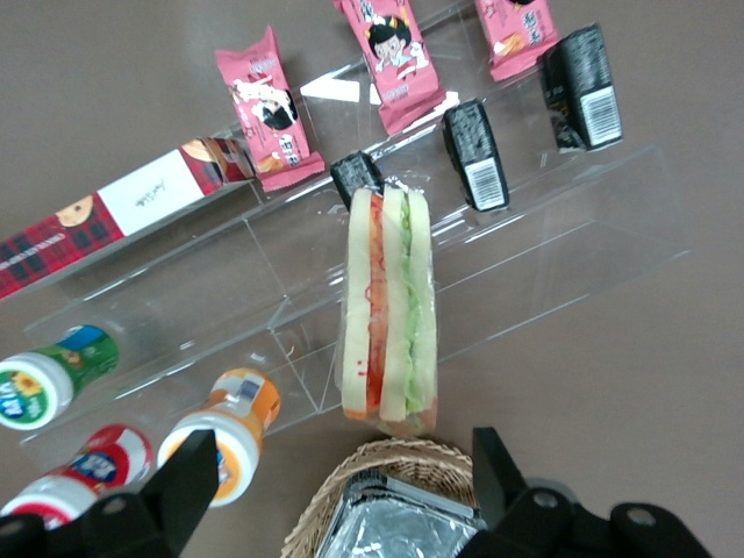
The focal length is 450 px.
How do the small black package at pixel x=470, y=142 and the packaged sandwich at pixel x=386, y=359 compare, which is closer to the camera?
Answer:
the packaged sandwich
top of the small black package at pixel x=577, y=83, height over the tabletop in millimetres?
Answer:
about 145 millimetres
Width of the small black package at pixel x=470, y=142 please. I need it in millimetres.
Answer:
about 30 millimetres
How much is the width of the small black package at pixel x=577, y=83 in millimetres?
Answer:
about 44 millimetres
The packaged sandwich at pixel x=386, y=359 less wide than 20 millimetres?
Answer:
no
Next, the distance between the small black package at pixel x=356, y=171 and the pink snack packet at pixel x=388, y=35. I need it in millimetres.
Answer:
about 130 millimetres
